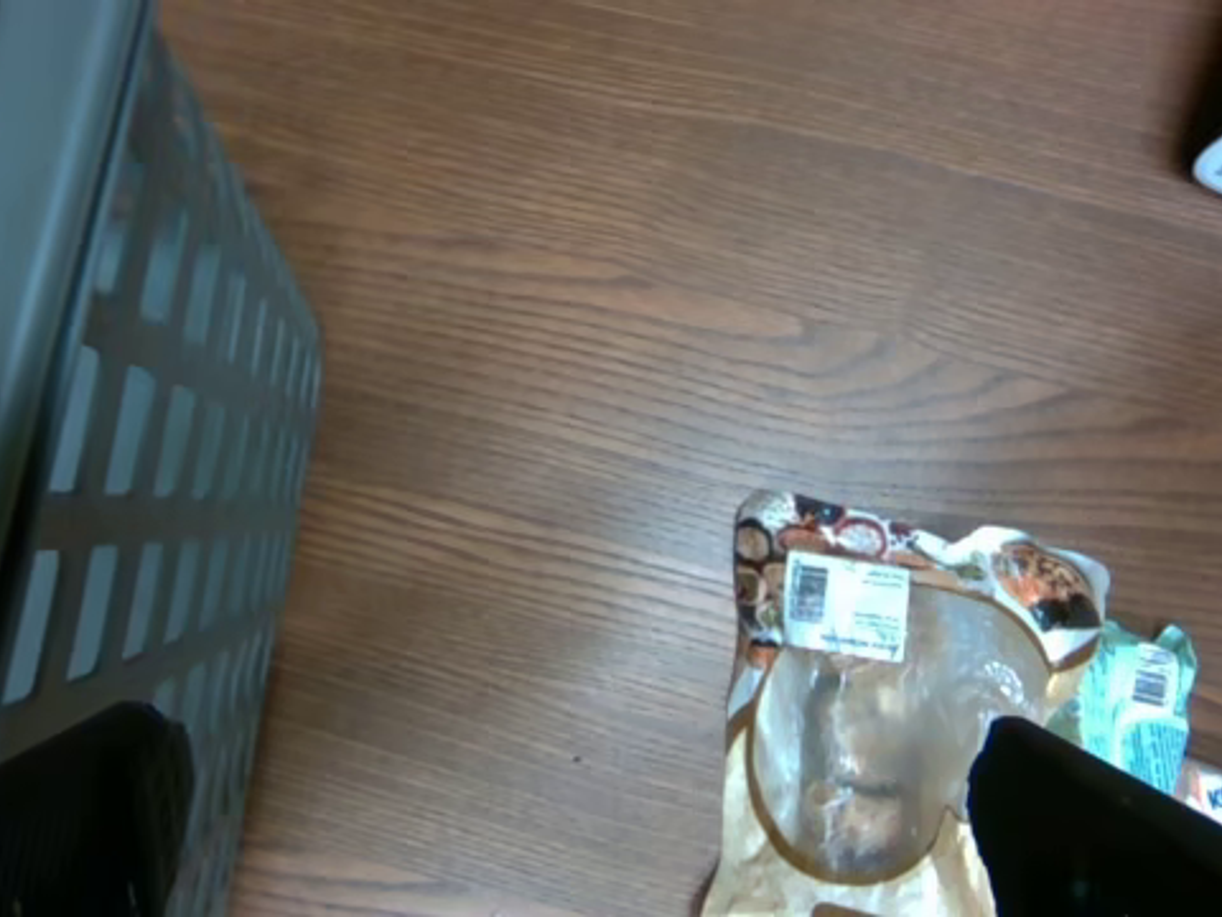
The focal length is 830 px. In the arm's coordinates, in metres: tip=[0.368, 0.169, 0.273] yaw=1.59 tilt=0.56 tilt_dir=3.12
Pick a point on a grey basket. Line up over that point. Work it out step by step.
Grey basket: pixel (42, 342)
Spot straight below the gripper: (552, 600)
Gap right in the image ≈ -0.068 m
Gap up in the image ≈ 0.048 m
Image right, in the arm's axes = (cos(yaw), sin(yaw)) = (cos(1.59), sin(1.59)) = (-0.019, 1.000)
Image up, in the arm's axes = (-sin(yaw), cos(yaw)) = (-1.000, -0.019)
Move = gap right × image right + gap up × image up = -0.068 × (-0.019, 1.000) + 0.048 × (-1.000, -0.019) = (-0.047, -0.069) m
New position = tip + move = (0.368, 0.169) + (-0.047, -0.069) = (0.321, 0.100) m
Distance to move = √((-0.047)² + (-0.069)²) = 0.083 m
Already lined up (within 0.02 m)? 0.083 ≥ 0.02, so no
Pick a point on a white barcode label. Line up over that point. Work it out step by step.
White barcode label: pixel (843, 594)
Spot straight below the gripper: (552, 600)
Gap right in the image ≈ 0.119 m
Gap up in the image ≈ 0.006 m
Image right, in the arm's axes = (cos(yaw), sin(yaw)) = (cos(1.59), sin(1.59)) = (-0.019, 1.000)
Image up, in the arm's axes = (-sin(yaw), cos(yaw)) = (-1.000, -0.019)
Move = gap right × image right + gap up × image up = 0.119 × (-0.019, 1.000) + 0.006 × (-1.000, -0.019) = (-0.008, 0.119) m
New position = tip + move = (0.368, 0.169) + (-0.008, 0.119) = (0.360, 0.288) m
Distance to move = √((-0.008)² + 0.119²) = 0.119 m
Already lined up (within 0.02 m)? 0.119 ≥ 0.02, so no
